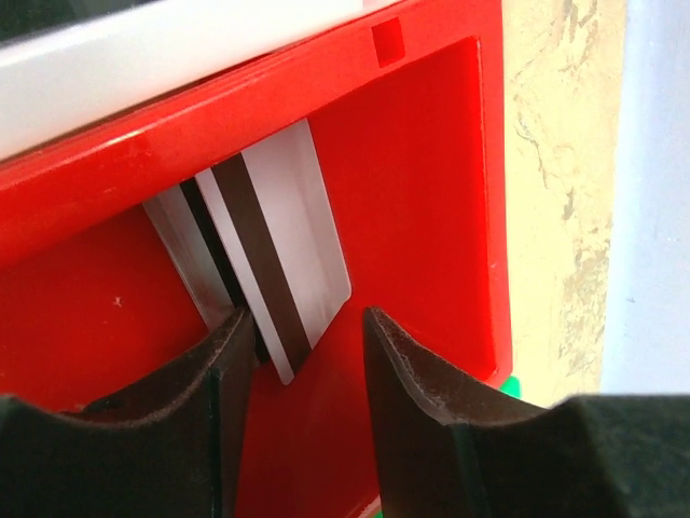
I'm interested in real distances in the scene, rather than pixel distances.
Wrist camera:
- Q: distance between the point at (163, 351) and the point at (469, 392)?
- 4.4 inches.
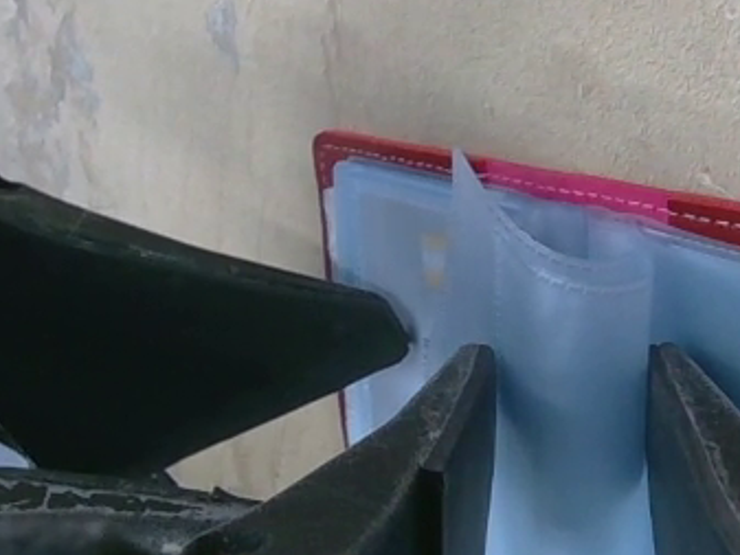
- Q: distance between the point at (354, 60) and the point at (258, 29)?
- 1.6 inches.
